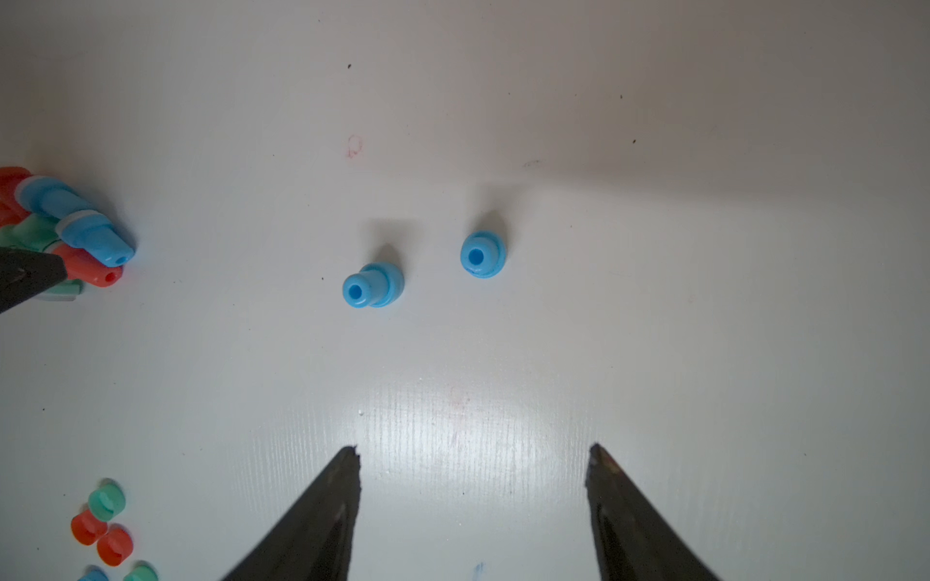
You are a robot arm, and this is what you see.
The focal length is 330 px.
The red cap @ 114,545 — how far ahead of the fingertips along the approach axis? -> 8.9 cm
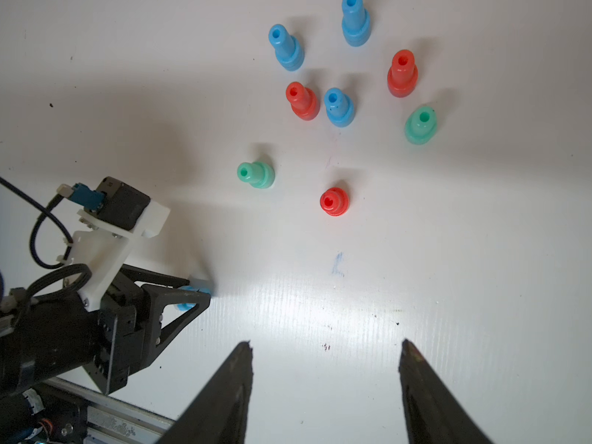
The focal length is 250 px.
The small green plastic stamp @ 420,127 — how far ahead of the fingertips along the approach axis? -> 14.5 cm
